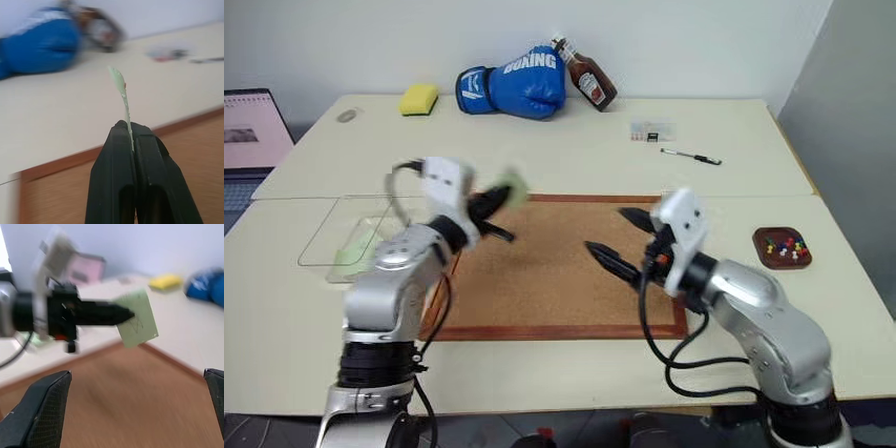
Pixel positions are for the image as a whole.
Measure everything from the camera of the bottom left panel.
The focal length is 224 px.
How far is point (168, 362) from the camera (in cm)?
38.5
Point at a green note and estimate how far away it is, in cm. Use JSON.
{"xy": [137, 318], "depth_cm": 28.7}
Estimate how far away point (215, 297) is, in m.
0.595
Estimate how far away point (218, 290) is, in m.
0.583
